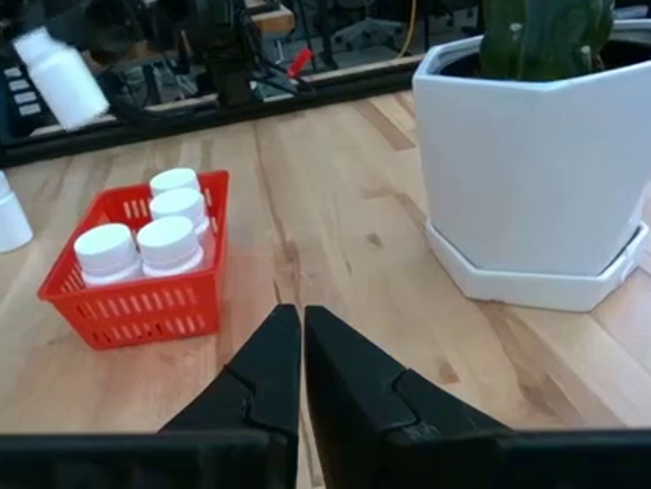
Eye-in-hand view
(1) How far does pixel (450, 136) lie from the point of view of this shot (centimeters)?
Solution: 29.4 centimeters
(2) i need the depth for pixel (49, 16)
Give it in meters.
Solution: 0.360 meters
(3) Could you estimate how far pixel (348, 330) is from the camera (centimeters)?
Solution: 9.1 centimeters
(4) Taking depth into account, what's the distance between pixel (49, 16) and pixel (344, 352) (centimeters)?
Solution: 39.8 centimeters
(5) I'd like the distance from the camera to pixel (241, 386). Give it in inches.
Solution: 2.7 inches
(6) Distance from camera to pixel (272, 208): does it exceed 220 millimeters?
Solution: yes
